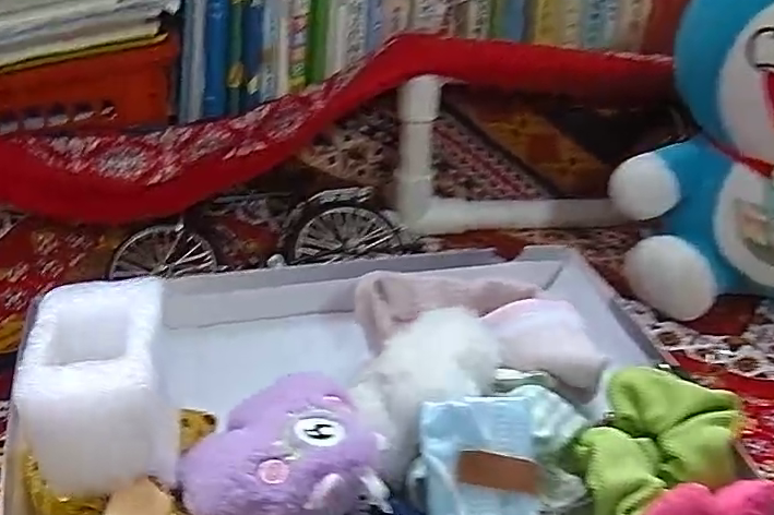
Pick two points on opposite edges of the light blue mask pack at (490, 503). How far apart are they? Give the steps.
True size ≈ 4.2 cm
Endpoints: (425, 509), (540, 499)
Apparent size = √((540 - 425)² + (509 - 499)²) = 115 px
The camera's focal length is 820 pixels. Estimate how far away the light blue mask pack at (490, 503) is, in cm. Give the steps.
Distance = focal length × true size / apparent size = 820 × 4.2 / 115 = 29.9 cm
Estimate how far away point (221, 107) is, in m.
0.47
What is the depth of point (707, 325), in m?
0.47
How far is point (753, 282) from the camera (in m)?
0.48
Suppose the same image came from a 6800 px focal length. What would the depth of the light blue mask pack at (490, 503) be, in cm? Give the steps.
Distance = focal length × true size / apparent size = 6800 × 4.2 / 115 = 248.3 cm
